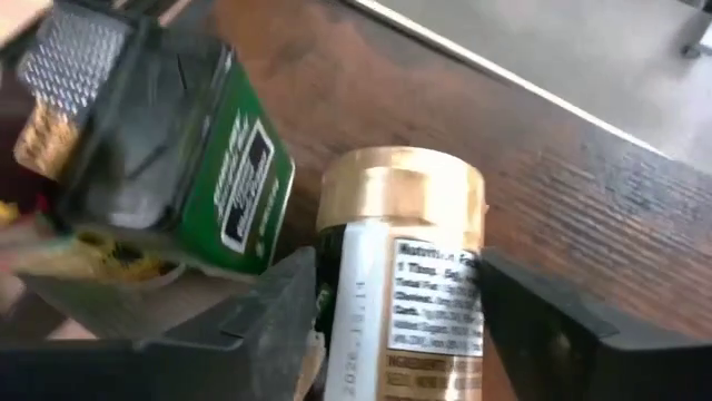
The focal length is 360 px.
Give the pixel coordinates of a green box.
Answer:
(228, 184)

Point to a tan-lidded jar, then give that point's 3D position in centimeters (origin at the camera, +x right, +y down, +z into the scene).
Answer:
(401, 280), at (0.9, 1.9, 8.8)

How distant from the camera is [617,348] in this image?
54 mm

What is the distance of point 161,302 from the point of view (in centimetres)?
14.4

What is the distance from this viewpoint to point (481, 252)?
0.10 metres

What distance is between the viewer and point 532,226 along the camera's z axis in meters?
0.15

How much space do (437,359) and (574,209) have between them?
10.1 centimetres

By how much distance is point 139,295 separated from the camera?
145mm

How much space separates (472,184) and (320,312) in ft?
0.18

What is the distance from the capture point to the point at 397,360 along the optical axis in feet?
0.28

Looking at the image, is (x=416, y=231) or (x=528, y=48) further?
(x=528, y=48)

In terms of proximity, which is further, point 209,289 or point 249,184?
point 209,289

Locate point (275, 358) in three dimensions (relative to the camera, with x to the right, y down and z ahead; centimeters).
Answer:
(-1.7, 3.1, 7.1)

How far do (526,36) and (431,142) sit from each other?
140.3 cm

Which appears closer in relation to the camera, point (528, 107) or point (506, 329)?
point (506, 329)

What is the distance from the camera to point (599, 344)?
0.187ft

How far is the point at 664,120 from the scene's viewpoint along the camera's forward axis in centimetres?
120.1

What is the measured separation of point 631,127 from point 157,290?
4.797 feet

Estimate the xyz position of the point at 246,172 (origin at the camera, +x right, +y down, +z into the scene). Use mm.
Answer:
(-35, -9, 108)
